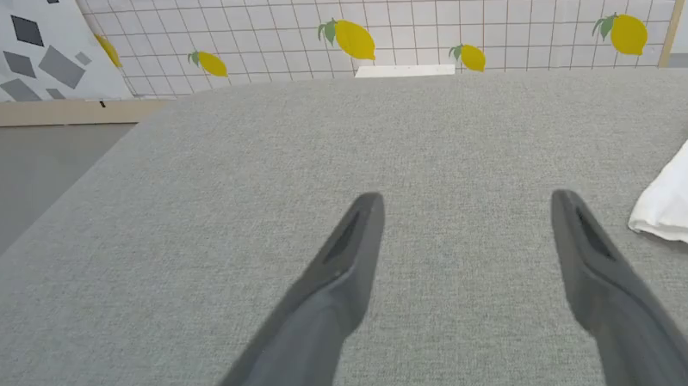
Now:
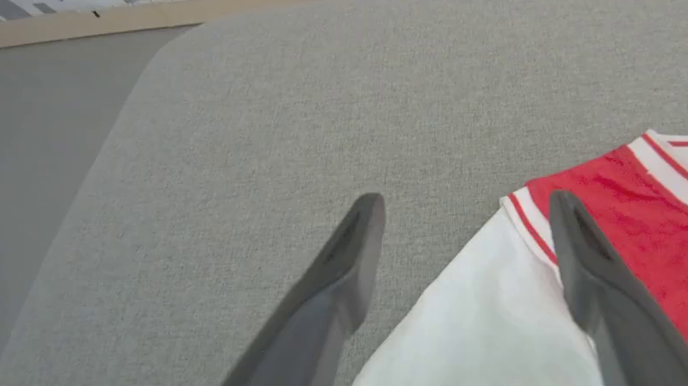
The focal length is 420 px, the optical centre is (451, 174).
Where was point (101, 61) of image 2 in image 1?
[95, 145]
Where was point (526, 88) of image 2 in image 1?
[469, 133]
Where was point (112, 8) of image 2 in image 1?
[119, 100]
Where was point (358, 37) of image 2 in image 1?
[335, 98]
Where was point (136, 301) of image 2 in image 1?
[81, 281]
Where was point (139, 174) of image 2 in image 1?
[115, 186]
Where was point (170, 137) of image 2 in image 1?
[153, 160]
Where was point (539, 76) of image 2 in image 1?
[481, 126]
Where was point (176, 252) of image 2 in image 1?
[133, 243]
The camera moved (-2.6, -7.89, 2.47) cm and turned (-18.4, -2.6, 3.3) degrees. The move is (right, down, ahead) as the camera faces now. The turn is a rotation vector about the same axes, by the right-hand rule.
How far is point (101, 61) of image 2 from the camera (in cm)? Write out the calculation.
Same point in image 1: (95, 145)
Lens distortion: too large to triangulate
Estimated depth ≈ 96.6 cm
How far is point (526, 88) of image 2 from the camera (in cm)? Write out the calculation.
Same point in image 1: (469, 133)
Lens distortion: small
With the camera's turn undone = (469, 133) rotated by (18.4, 2.6, -3.3) degrees = (484, -15)
Parallax in y = -15 - 88 = -103 px
Pixels from centre = -15 - 174 = -189 px
Depth = (focal length * move down - pixels from centre * move ahead) / parallax = (420 * (-7.89) - (-189) * 2.47) / (-103) = (-3313.8 - (-466.83)) / (-103) = -2846.97 / (-103) = 27.6 cm
